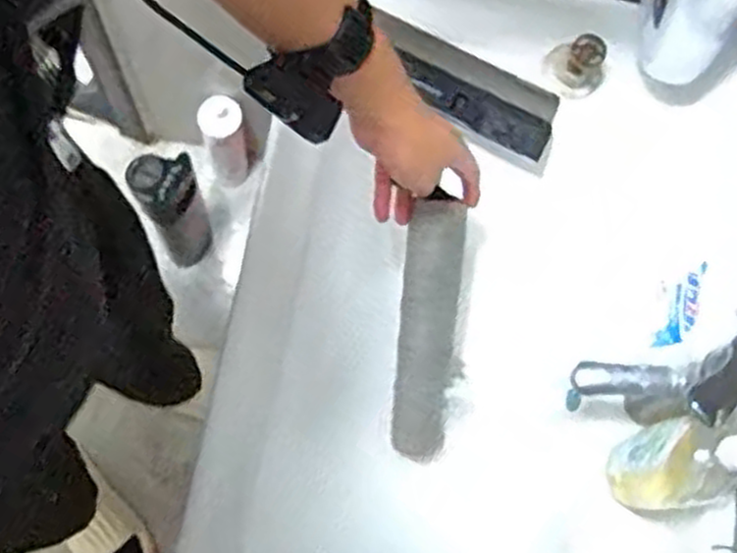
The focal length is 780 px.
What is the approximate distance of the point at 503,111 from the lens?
809 mm

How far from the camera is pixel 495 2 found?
0.837 metres

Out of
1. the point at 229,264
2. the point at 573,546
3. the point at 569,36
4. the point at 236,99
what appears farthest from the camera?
the point at 229,264

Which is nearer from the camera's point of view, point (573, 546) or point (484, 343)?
point (573, 546)

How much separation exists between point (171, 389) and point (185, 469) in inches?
19.54

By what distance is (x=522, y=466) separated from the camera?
2.646 feet

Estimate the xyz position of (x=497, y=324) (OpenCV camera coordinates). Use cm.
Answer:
(14.3, 5.5, 87.8)

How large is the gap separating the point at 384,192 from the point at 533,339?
252mm

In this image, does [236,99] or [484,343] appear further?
[236,99]

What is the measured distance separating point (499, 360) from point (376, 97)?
0.366m

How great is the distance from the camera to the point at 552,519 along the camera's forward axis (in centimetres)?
77.0

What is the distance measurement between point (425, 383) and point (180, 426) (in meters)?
0.789

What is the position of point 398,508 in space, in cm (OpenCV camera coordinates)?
(3.1, 23.9, 78.6)

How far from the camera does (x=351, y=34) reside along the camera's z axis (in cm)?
54.9

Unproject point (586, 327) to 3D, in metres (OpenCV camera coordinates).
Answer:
(0.234, 0.056, 0.850)

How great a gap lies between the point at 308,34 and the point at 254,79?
0.161 feet

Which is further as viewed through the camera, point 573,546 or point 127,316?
point 127,316

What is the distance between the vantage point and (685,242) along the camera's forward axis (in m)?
0.826

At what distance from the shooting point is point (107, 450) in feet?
4.514

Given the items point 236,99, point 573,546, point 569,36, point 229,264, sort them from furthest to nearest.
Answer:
point 229,264, point 236,99, point 569,36, point 573,546

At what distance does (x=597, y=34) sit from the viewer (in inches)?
32.36

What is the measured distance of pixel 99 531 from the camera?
1.321 metres

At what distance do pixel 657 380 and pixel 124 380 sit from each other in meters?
0.625
